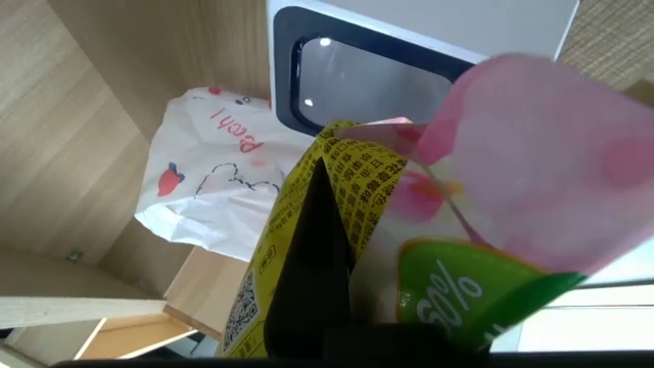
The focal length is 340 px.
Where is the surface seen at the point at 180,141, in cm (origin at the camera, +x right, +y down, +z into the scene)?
(-12.2, -3.5, 27.8)

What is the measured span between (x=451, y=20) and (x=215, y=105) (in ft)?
0.75

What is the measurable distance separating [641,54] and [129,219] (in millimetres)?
767

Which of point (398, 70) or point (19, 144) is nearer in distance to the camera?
point (398, 70)

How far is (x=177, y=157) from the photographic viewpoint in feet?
0.88

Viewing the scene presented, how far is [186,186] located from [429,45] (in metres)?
0.20

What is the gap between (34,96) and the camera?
1.188ft

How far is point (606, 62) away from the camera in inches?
5.73

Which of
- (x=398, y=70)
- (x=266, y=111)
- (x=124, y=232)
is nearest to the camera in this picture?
(x=398, y=70)

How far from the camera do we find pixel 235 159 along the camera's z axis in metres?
0.24

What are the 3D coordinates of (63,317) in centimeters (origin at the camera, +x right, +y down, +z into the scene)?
(-26.3, 13.6, 33.0)

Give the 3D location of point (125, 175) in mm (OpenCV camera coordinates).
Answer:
(-358, -13, 591)

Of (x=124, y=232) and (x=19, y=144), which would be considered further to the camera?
(x=124, y=232)

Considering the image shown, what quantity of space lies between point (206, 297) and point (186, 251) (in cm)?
10.3

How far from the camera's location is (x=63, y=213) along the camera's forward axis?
494 mm

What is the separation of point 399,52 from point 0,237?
1.778ft

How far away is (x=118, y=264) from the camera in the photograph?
2.109 ft

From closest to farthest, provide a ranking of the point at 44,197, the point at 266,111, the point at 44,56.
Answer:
the point at 266,111
the point at 44,56
the point at 44,197

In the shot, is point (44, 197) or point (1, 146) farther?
point (44, 197)

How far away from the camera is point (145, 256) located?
25.90 inches

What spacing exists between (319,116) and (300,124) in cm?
1.6

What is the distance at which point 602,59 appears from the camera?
145 mm

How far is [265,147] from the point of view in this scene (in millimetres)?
241
